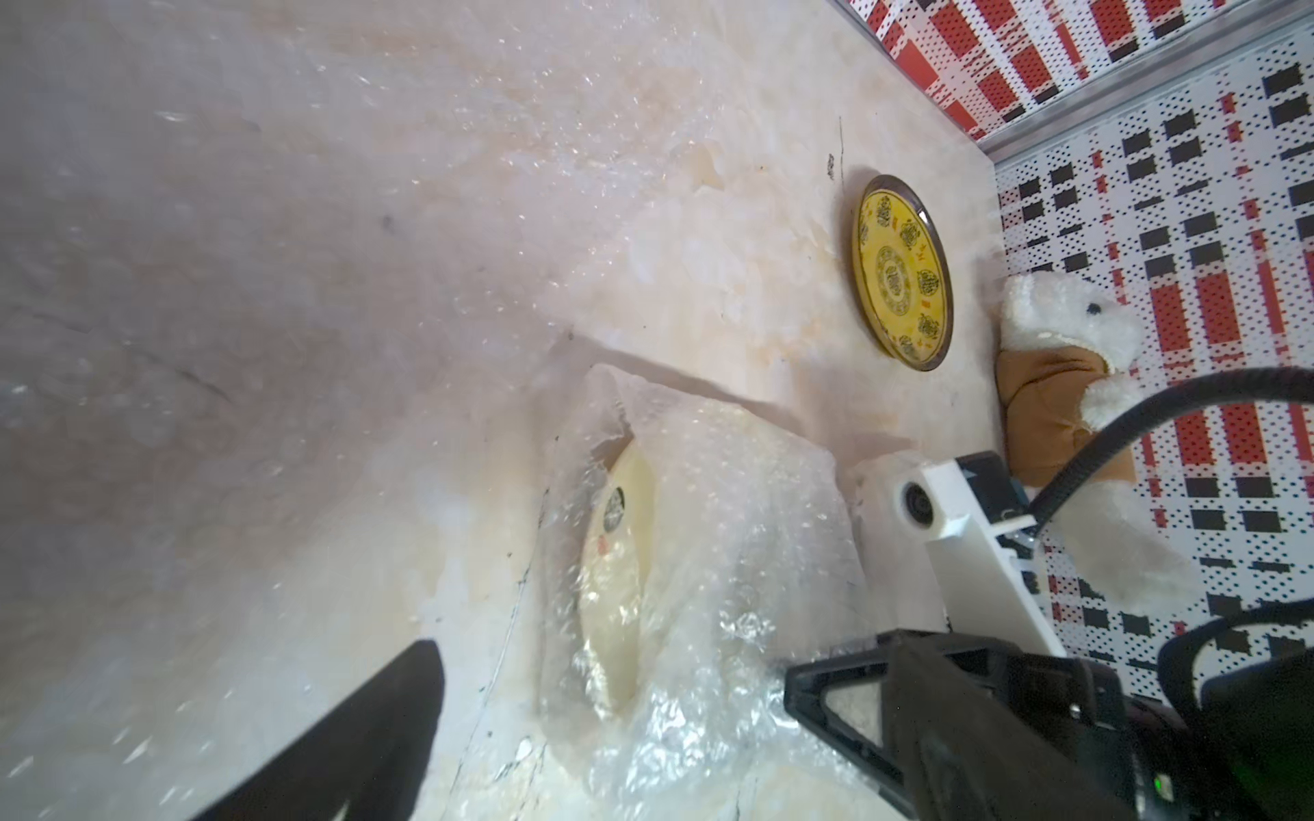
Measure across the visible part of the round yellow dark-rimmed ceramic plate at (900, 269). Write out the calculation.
Real size ≈ 15.2 cm
Edges: (879, 176), (922, 370)
Apparent size = √((922 − 879)² + (370 − 176)²) = 199 px
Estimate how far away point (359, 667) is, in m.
0.15
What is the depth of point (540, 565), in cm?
18.5
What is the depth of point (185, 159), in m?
0.14
